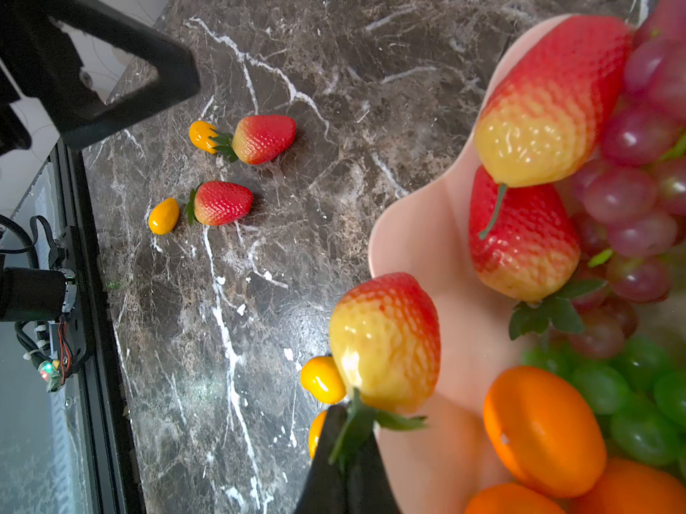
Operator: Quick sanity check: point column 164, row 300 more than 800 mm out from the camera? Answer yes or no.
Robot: No
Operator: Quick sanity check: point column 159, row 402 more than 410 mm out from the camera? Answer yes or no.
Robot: No
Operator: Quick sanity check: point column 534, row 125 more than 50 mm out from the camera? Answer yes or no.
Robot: Yes
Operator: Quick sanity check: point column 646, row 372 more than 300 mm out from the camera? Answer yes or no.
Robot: No
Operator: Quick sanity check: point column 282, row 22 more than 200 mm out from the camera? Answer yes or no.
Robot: Yes
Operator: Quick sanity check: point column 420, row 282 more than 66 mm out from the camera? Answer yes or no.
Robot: Yes
